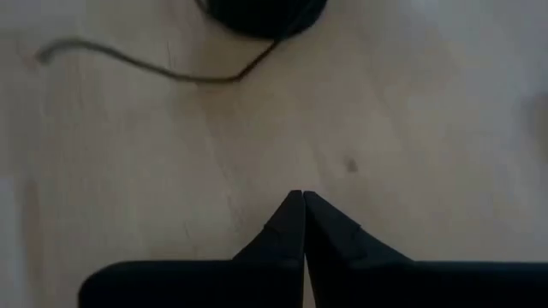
Please report the distance between the lens and the spot at x=195, y=255.
Answer:
11.4 cm
If you measured from the camera, would the spot at x=409, y=203 or the spot at x=385, y=246 be closer?
Answer:
the spot at x=385, y=246
Please report the distance between the lens and the spot at x=48, y=221.
Answer:
11.4 cm
What's the range from the camera to the spot at x=503, y=236?
Answer:
12.2 cm
What's the distance from my viewpoint to the spot at x=224, y=125?
Answer:
12.9 cm
